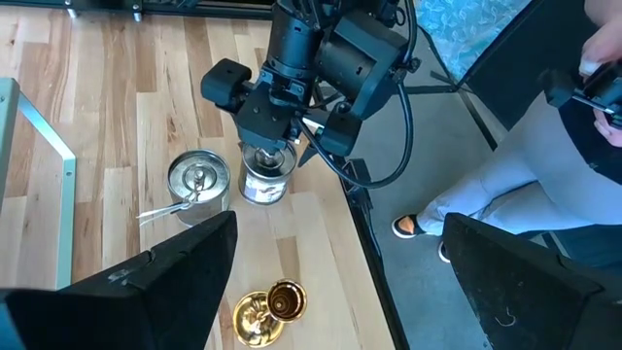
Measured from the camera, the gold holder @ (259, 329) is 407 mm away.
Measured from the camera, the silver holder @ (14, 100) is 321 mm away.
To face the silver holder @ (14, 100) head-on, the hand should translate 318 mm left and 20 mm up.
Before approaching the gold holder @ (259, 329), the arm must first move 80 mm left and 269 mm down.
